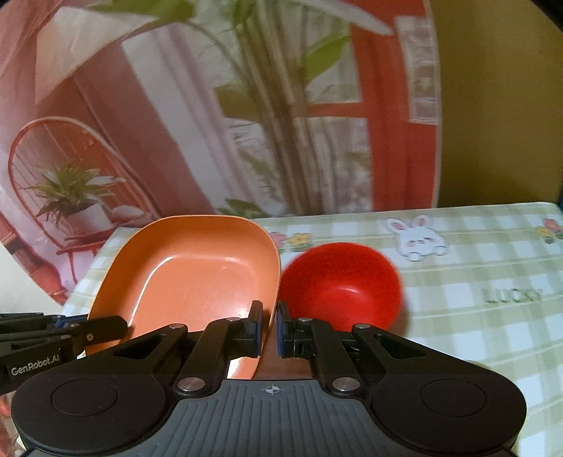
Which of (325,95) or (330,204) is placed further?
(330,204)

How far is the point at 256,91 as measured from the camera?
1.007 ft

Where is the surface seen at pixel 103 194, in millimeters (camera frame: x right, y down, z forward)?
(-361, -111, 473)

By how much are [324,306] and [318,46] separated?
30.5cm

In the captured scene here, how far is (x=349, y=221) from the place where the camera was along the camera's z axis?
14.82 inches

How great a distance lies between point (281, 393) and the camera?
0.180 ft

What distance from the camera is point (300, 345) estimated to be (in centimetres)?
9.3

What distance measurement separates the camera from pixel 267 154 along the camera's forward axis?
0.38 metres

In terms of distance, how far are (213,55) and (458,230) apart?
1.329 feet

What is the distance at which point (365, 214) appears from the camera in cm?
38.4

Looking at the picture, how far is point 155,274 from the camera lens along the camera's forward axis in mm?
202

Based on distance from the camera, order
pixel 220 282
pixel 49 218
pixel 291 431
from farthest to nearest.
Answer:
pixel 49 218 → pixel 220 282 → pixel 291 431

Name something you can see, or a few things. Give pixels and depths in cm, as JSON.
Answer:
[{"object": "red bowl", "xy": [342, 284], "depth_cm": 27.7}]

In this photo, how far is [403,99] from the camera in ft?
0.90

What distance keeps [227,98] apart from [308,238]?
0.23 m

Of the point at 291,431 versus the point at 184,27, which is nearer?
the point at 291,431

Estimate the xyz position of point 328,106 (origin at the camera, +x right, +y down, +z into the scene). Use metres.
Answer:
(0.074, -0.184, 0.306)

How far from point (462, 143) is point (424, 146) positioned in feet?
0.24
